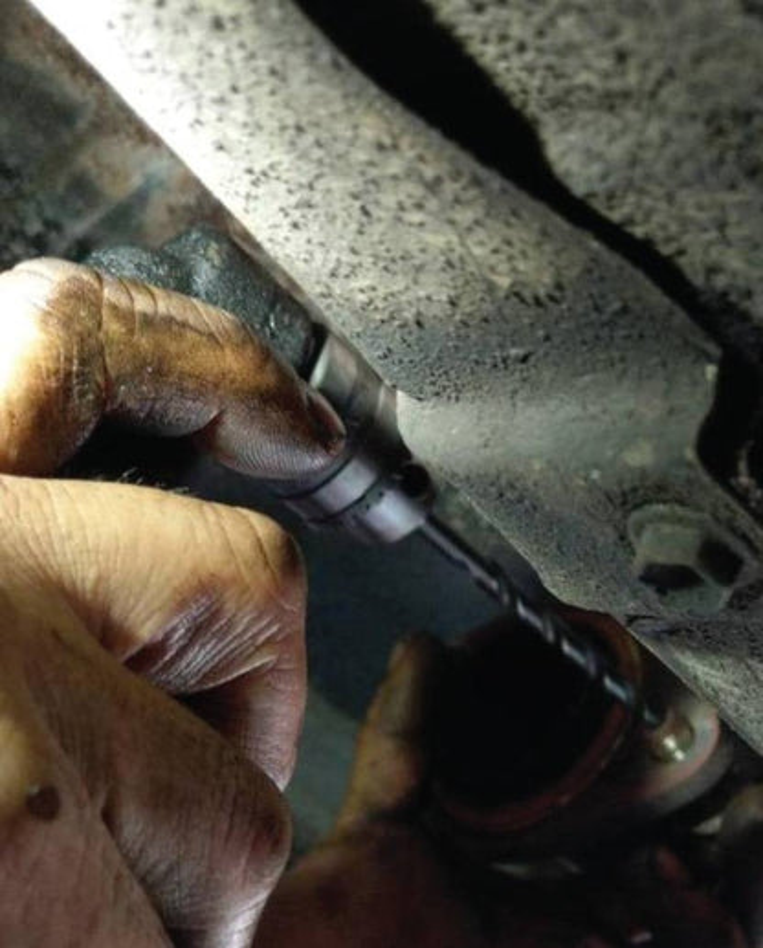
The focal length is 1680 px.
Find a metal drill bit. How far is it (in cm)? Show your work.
Position in the image: (540, 618)
Opposite edges: (424, 523), (659, 721)
Size in the image = √((659 − 424)² + (721 − 523)²) = 307 px
Actual size ≈ 6.6 cm
Depth = focal length × actual size / size in the image = 1680 × 6.6 / 307 = 36.1 cm
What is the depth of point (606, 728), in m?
0.40
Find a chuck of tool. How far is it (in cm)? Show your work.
Position in the image: (365, 457)
Opposite edges: (336, 336), (376, 541)
Size in the image = √((376 − 336)² + (541 − 336)²) = 209 px
Actual size ≈ 3.7 cm
Depth = focal length × actual size / size in the image = 1680 × 3.7 / 209 = 29.7 cm
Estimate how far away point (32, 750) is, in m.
0.20
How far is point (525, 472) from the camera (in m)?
0.21
